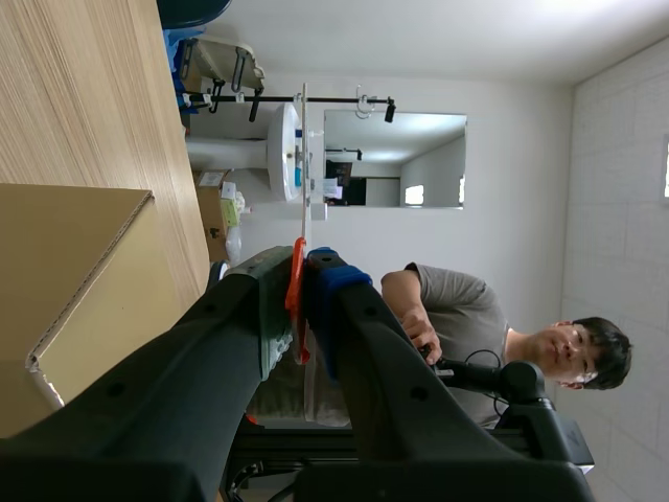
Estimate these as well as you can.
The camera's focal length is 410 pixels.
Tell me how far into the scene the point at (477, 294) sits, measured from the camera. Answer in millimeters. Approximately 1072 millimeters.
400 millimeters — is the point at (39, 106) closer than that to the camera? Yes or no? yes
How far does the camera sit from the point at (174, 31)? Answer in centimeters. Roughly 164.4 centimeters from the viewpoint.
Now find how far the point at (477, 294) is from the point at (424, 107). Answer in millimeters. ~1671 millimeters
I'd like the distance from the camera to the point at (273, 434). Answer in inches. I'd say 33.7 inches.
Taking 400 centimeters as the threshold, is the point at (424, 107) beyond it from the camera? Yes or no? no
